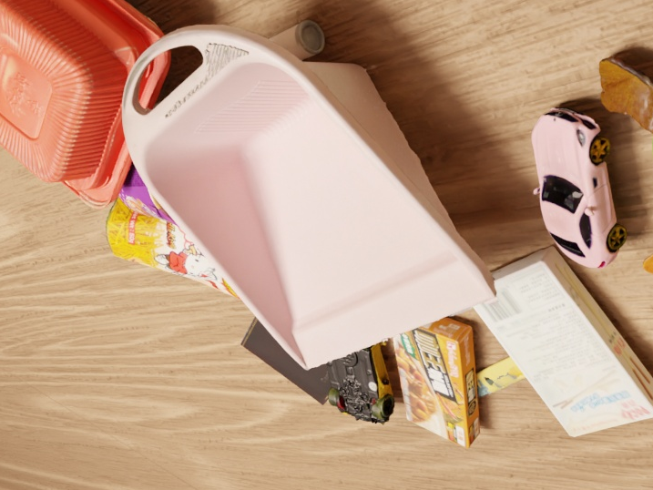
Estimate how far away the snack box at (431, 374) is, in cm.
80.8
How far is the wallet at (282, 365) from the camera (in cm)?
94.2
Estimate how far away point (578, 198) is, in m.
0.553
